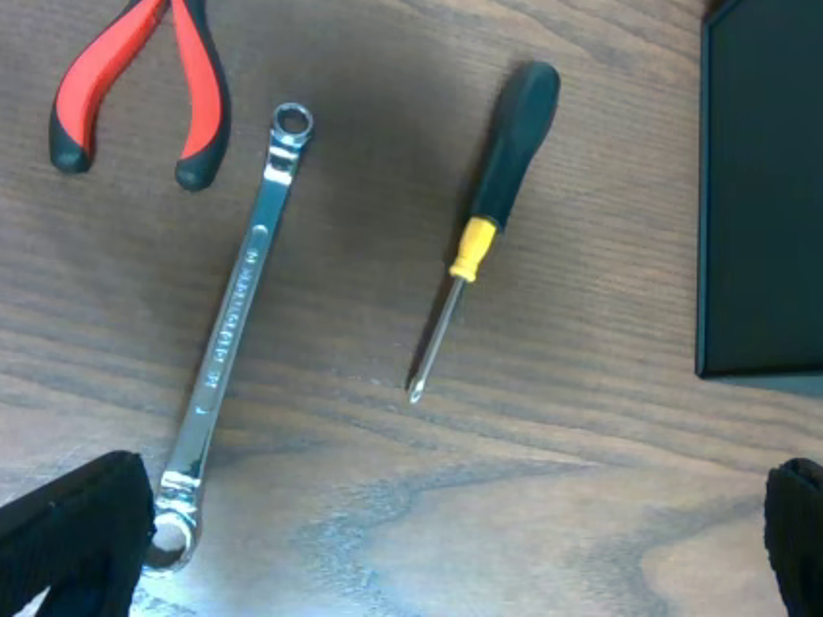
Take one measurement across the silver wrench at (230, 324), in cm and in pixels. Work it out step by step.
Real size ≈ 16.8 cm
Opposite edges: (162, 572), (292, 103)
Size in pixels = sqrt((292 - 162)^2 + (572 - 103)^2) = 487 px
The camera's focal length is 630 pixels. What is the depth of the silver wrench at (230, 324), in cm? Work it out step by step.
Distance = focal length * real size / size in pixels = 630 * 16.8 / 487 = 21.7 cm
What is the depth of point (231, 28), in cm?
24.7
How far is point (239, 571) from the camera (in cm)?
20.8
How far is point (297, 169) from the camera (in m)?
0.242
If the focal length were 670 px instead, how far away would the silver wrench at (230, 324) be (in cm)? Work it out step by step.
Distance = focal length * real size / size in pixels = 670 * 16.8 / 487 = 23.1 cm
